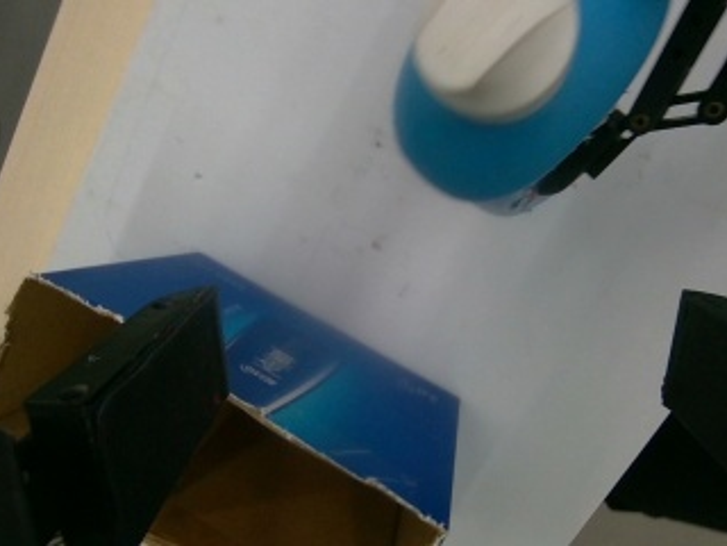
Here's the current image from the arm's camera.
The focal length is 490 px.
Is the separation between point (307, 201) and the camera under 80 cm?
(a) No
(b) Yes
(b) Yes
Report the depth value at point (96, 249).
(a) 78.9 cm
(b) 44.2 cm
(b) 44.2 cm
Is point (73, 28) nearer to the camera than point (21, 80), or the other way round?
(a) point (73, 28)
(b) point (21, 80)
(a) point (73, 28)
depth from camera for point (21, 174)
(a) 163.2 cm
(b) 85.5 cm
(c) 44.8 cm
(c) 44.8 cm
At what distance from the camera does point (255, 328) appear?
(a) 66.8 cm
(b) 33.1 cm
(c) 134.9 cm
(b) 33.1 cm
Need depth of point (582, 433) from the camera.
(a) 8.8 cm
(b) 37.4 cm
(c) 14.2 cm
(d) 23.1 cm
(b) 37.4 cm
